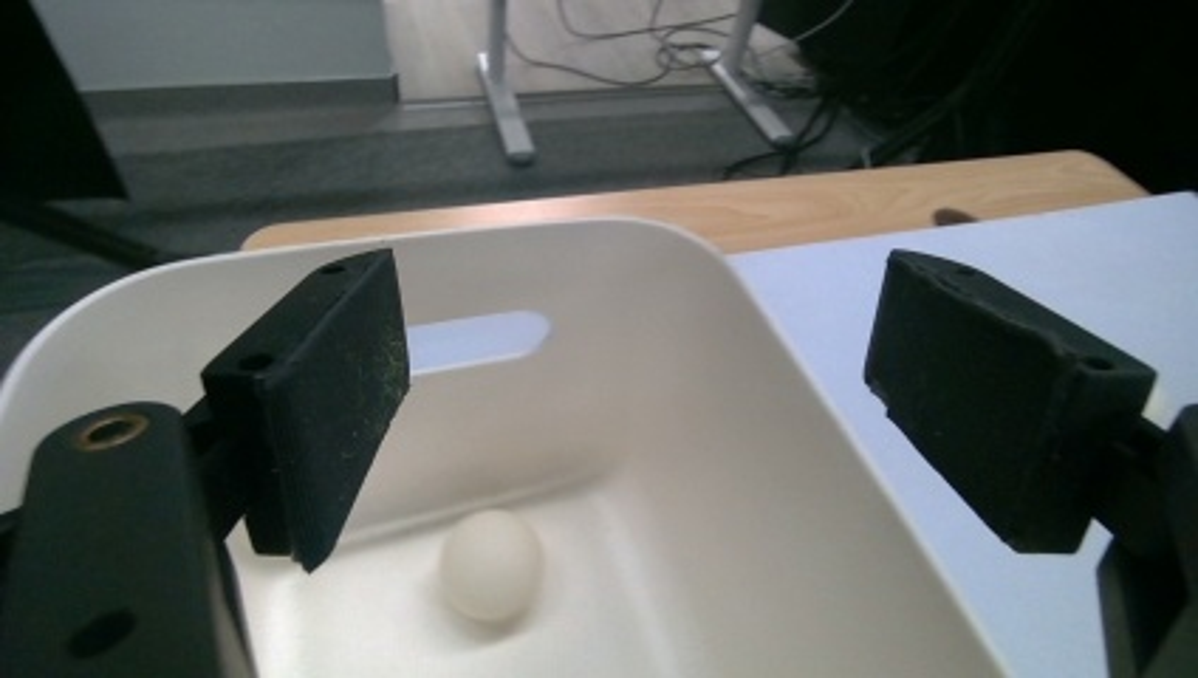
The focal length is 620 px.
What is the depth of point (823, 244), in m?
0.441
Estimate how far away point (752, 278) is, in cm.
40.6
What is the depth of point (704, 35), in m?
2.255
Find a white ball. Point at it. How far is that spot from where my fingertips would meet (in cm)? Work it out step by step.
Where the fingertips would meet: at (625, 312), depth ≈ 10.8 cm
White ball: at (493, 557), depth ≈ 24.4 cm
Ahead = object depth - fingertip depth = 24.4 - 10.8 = 13.6 cm
Right of the fingertips ≈ -4.7 cm
Down from the fingertips ≈ 9.2 cm
Straight-line distance = √(ahead² + right² + down²) = √(13.6² + (-4.7)² + 9.2²) = 17.1 cm
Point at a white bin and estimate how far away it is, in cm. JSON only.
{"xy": [637, 425], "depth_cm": 26.6}
